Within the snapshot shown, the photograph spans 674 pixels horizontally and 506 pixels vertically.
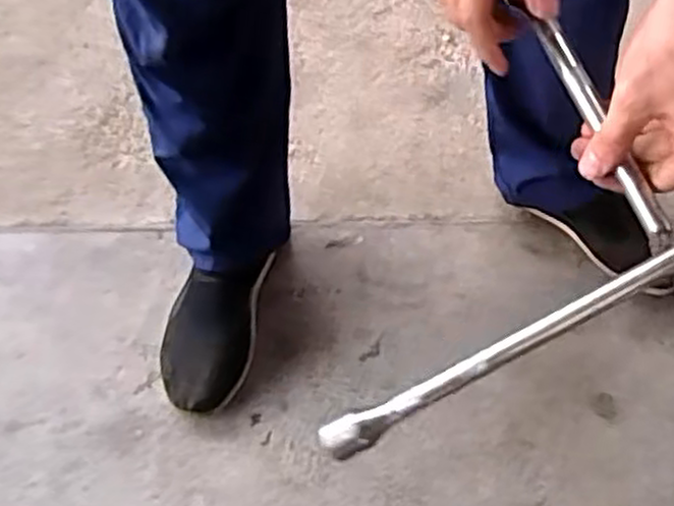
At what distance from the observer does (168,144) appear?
81.3cm

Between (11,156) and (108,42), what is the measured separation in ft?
0.778

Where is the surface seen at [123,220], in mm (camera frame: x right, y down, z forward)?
(-268, -41, 1067)

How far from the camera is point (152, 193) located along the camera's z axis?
1084mm

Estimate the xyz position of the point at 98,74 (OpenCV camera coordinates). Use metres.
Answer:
(-0.339, -0.259, 1.218)

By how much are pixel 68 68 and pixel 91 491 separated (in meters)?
0.647

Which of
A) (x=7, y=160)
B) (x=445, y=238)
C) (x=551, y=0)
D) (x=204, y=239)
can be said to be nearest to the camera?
(x=551, y=0)

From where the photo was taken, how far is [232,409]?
91.8 cm

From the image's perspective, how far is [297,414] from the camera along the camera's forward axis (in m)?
0.904

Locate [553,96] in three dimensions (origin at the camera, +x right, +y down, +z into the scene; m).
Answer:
(0.234, -0.169, 0.811)

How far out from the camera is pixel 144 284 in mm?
1007

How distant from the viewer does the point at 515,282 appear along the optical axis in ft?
3.120

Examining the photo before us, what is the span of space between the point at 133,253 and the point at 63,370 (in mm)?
166

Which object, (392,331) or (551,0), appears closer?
(551,0)

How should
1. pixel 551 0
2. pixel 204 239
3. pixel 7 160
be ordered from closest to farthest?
pixel 551 0, pixel 204 239, pixel 7 160

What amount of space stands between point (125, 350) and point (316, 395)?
23.2cm

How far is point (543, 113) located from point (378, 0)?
0.509 meters

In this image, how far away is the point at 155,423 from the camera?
0.914m

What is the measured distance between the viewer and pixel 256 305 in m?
0.958

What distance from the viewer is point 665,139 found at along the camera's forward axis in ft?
1.470

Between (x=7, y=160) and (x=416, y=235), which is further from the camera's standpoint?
(x=7, y=160)

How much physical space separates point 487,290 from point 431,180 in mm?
184
